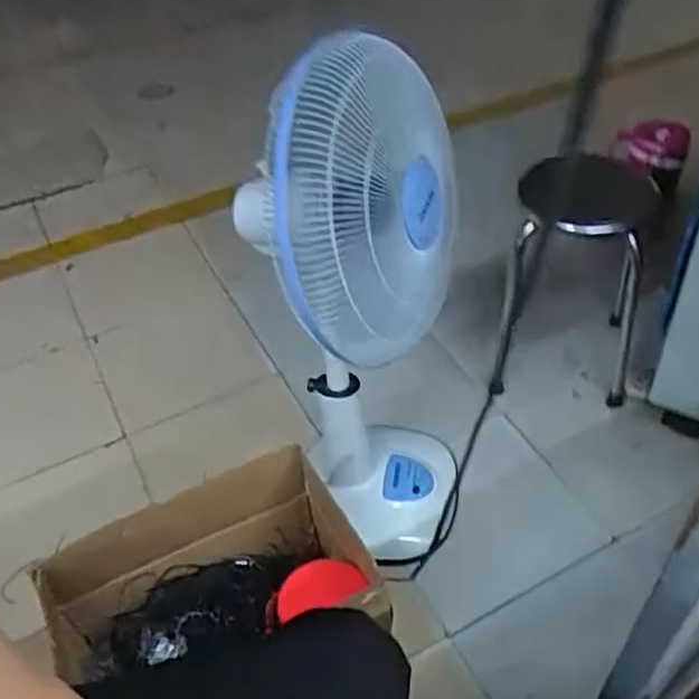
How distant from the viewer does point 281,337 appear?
6.756 ft

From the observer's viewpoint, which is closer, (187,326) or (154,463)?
(154,463)

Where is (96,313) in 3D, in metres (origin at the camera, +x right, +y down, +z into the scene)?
(-0.717, -0.099, 2.084)

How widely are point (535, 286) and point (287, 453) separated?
885 millimetres

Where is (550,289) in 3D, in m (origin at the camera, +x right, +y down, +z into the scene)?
(0.510, -0.152, 1.791)

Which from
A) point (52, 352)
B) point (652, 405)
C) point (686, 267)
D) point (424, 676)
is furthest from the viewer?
point (52, 352)

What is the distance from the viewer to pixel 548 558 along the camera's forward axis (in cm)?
144.3

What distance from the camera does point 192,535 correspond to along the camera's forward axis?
1.245m

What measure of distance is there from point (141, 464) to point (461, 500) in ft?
2.492

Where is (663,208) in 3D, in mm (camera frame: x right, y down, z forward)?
(669, -299, 1505)

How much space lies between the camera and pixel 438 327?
1.777 meters

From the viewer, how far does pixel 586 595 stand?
52.90 inches

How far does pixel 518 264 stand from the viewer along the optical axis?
5.714 ft

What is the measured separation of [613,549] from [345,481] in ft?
1.896

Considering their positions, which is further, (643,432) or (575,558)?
(643,432)

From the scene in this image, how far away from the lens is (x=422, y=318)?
1166mm

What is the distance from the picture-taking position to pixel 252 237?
108.0cm

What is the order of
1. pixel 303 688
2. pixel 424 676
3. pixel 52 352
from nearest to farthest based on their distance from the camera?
1. pixel 303 688
2. pixel 424 676
3. pixel 52 352

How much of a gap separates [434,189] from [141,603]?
0.855 metres

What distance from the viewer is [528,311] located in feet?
5.735

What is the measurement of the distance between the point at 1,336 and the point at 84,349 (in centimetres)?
20.6

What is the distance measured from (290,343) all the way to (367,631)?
1.488 meters

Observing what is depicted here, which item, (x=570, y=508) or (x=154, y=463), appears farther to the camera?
(x=154, y=463)
